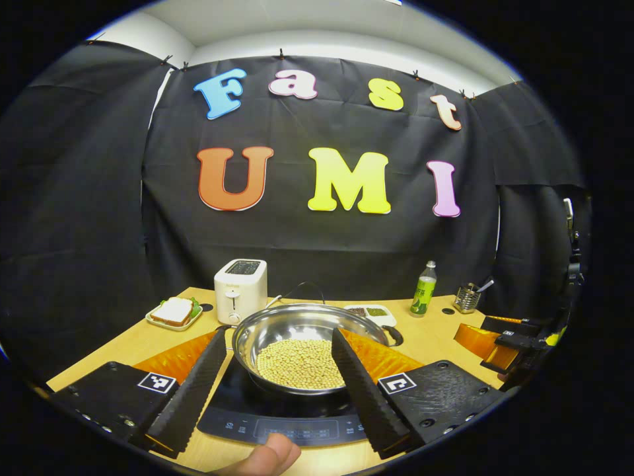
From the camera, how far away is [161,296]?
2.329ft

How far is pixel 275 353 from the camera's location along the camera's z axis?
0.330 m

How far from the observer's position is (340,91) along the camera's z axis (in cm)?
75.4

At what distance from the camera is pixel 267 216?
0.777 metres

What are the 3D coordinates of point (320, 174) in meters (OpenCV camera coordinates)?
(0.020, -0.285, 0.801)

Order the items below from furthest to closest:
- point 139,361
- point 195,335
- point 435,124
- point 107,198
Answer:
point 435,124 > point 107,198 > point 195,335 > point 139,361

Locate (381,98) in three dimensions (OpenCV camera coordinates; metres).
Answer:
(0.344, -0.752, 0.773)

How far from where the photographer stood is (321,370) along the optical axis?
29.3cm

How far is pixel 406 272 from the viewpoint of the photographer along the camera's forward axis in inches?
32.41

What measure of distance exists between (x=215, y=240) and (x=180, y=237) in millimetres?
155

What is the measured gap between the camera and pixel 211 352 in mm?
97

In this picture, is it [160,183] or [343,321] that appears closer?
[343,321]

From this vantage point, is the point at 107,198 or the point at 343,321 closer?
the point at 343,321

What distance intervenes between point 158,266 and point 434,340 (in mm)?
1031

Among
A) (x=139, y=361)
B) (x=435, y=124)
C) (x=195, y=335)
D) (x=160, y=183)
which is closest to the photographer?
(x=139, y=361)

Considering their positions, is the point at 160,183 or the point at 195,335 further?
the point at 160,183

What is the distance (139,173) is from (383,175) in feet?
3.432

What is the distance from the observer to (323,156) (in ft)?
2.602

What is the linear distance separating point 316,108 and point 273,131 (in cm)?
22.5

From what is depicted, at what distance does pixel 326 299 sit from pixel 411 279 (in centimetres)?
37.5

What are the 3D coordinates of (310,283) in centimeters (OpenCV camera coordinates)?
(-2.4, 20.3, 80.3)

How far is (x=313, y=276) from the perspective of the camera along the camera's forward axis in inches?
31.68

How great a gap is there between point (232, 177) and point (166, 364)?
2.631 ft
